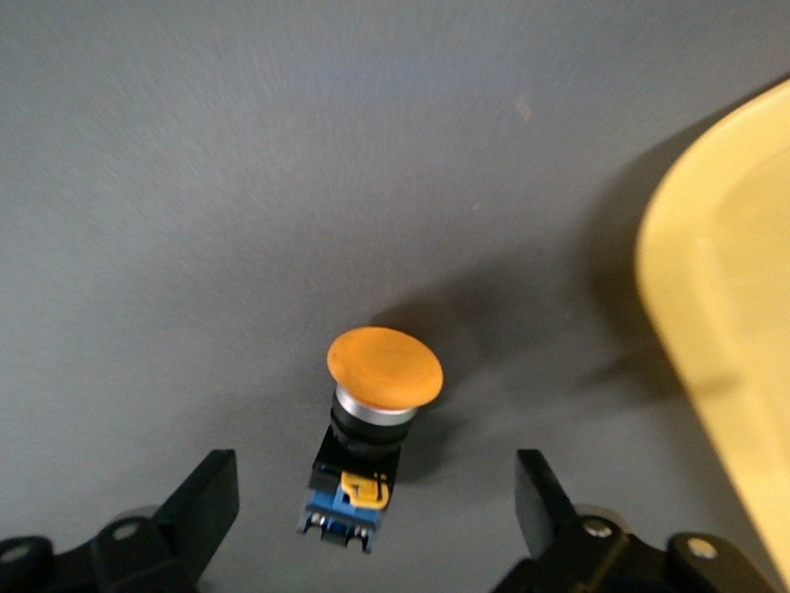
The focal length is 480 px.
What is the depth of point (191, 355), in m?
0.193
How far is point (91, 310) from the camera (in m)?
0.190
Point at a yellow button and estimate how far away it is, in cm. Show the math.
Position in the image: (383, 365)
Endpoints: (328, 361), (442, 374)
Size in pixels = sqrt((442 - 328)**2 + (374 - 361)**2) = 115 px
Physical size ~ 4.0 cm
Distance from the camera = focal length * physical size / size in pixels = 480 * 4.0 / 115 = 16.7 cm
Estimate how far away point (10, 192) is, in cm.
17.3
